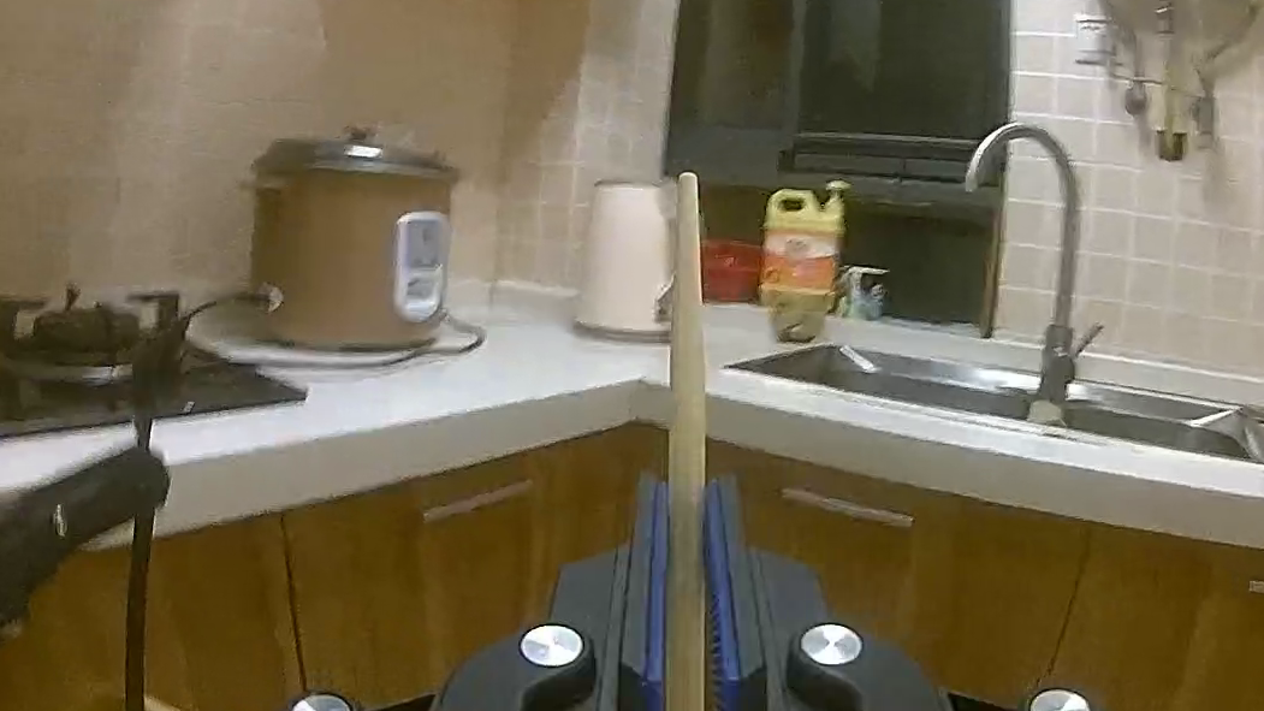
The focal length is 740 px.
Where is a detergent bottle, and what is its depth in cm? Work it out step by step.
Location: (800, 253)
Edges: (761, 259), (842, 265)
Span in the image = √((842 - 761)² + (265 - 259)²) = 81 px
Real span ≈ 15.6 cm
Distance = focal length × real span / span in the image = 740 × 15.6 / 81 = 142.5 cm
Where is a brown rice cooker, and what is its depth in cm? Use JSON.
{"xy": [355, 253], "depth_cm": 77.0}
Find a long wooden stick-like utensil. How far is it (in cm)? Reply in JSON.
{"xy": [688, 385], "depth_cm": 13.6}
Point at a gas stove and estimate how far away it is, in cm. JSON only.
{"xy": [78, 337], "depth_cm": 52.8}
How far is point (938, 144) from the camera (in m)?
1.285
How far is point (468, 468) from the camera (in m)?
0.651
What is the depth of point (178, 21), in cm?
79.4
